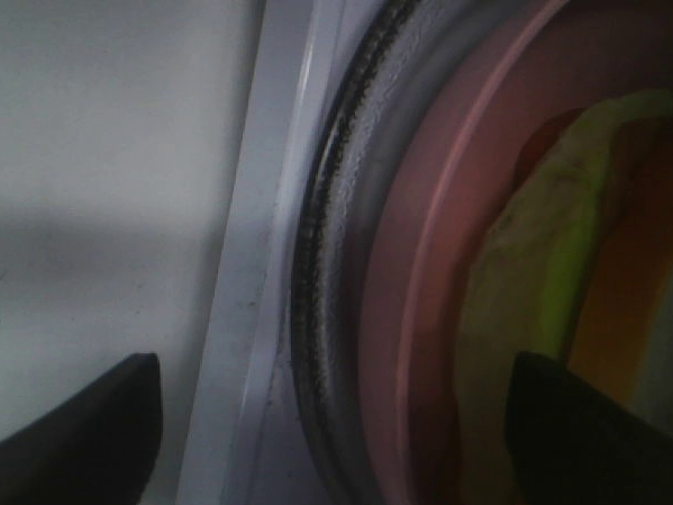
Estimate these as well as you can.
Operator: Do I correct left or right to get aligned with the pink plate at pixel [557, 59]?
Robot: right
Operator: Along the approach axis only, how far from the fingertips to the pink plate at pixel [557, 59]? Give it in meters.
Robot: 0.073
